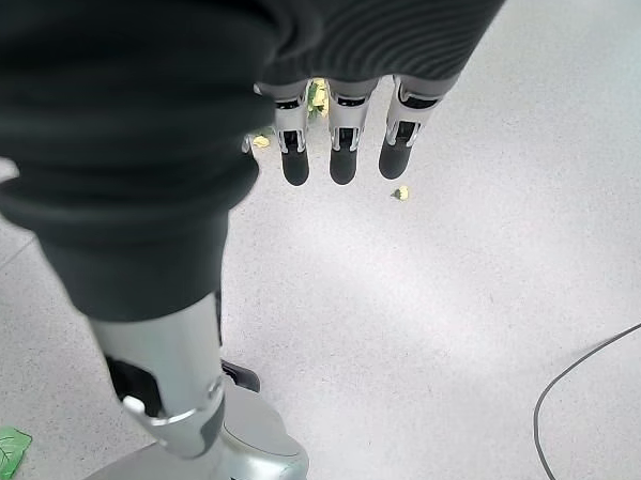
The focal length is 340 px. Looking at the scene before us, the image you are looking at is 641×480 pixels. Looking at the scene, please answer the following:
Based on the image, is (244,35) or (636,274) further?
(636,274)

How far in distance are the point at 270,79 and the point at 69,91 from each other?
0.087 metres

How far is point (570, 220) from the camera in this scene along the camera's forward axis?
2.365ft

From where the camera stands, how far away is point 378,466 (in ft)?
1.772

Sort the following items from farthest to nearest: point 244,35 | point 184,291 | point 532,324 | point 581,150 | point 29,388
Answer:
point 581,150
point 532,324
point 29,388
point 184,291
point 244,35

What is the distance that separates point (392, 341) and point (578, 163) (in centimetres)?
55.9

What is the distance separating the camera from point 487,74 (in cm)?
79.4

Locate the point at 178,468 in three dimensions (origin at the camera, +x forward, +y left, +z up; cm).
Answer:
(18.1, 8.2, -13.2)

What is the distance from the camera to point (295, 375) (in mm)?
558

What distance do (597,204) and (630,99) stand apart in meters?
0.299

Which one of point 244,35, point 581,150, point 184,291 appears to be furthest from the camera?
point 581,150

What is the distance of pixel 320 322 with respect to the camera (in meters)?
0.590

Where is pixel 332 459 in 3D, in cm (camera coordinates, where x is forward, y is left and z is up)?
(53.2, -1.9, -35.8)

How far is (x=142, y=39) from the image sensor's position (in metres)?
0.065

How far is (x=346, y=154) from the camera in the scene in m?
0.217

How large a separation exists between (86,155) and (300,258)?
547 millimetres

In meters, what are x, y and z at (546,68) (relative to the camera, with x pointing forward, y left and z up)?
(0.821, -0.505, 0.382)

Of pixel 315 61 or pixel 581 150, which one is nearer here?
pixel 315 61

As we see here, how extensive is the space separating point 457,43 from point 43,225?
0.399 ft

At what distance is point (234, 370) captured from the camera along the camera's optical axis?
0.531 m

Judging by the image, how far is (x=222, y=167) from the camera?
9.0 cm

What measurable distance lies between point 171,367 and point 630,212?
94.4 centimetres

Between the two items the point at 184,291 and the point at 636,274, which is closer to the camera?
the point at 184,291
